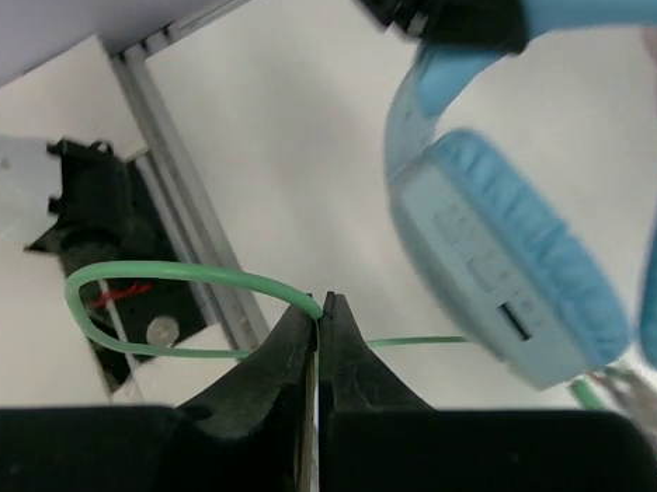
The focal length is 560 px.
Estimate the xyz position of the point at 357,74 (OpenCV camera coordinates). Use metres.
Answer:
(0.029, -0.172, 0.553)

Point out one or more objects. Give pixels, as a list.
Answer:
- thin pale green cable (170, 267)

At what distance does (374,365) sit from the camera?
0.310 ft

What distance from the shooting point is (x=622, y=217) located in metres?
0.453

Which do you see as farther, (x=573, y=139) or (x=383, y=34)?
(x=383, y=34)

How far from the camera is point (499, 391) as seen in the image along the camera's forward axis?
1.414ft

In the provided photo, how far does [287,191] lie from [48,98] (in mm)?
309

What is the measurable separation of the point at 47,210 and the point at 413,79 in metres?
0.261

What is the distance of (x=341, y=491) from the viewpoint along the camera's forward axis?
0.031 meters

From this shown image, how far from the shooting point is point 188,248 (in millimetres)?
528

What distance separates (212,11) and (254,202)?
0.843ft

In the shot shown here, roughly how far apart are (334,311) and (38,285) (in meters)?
0.512

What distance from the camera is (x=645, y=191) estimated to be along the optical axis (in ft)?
1.498

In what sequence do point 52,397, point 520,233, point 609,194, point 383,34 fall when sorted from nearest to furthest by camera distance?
point 520,233 → point 609,194 → point 52,397 → point 383,34

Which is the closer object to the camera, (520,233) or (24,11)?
(520,233)

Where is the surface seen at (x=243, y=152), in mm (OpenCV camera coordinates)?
(-84, -93, 551)

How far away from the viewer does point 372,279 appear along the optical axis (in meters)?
0.482

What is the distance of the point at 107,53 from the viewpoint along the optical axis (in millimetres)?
625
